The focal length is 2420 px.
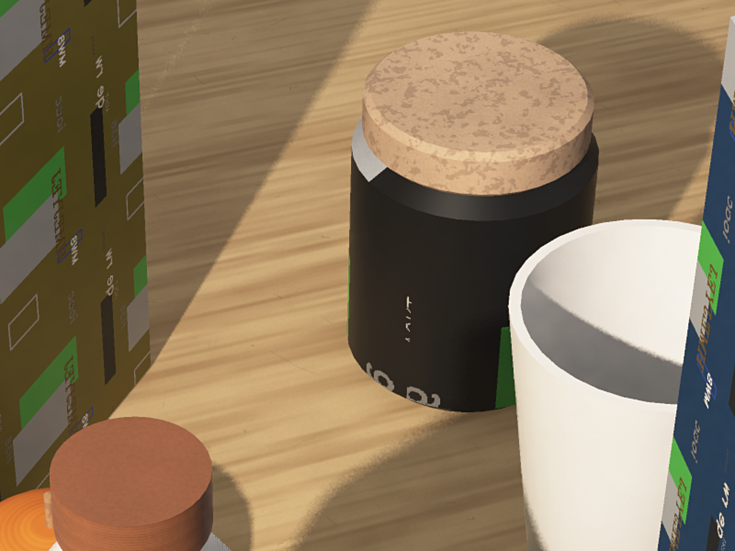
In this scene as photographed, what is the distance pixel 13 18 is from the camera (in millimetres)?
598

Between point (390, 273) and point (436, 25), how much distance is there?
22.2 cm

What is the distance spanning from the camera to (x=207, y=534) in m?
0.45

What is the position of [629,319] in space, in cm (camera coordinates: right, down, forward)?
(7.1, 1.2, 65.6)

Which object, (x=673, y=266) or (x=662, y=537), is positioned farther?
(x=673, y=266)

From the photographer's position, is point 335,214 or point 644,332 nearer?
point 644,332

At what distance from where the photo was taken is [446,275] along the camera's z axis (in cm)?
68.9

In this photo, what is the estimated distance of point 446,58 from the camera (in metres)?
0.70

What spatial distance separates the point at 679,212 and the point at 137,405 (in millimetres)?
202

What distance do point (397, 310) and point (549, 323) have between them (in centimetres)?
7.4

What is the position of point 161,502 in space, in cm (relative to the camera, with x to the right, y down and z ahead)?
(-3.8, 4.1, 44.0)

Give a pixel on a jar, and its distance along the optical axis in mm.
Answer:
(459,208), 676 mm

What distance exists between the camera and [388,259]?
69.7cm

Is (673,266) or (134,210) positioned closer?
(673,266)

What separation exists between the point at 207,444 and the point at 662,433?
173mm

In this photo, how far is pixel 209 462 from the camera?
1.473 feet

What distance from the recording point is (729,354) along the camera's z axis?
53.2 cm

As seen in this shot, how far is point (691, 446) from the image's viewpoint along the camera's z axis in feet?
1.86
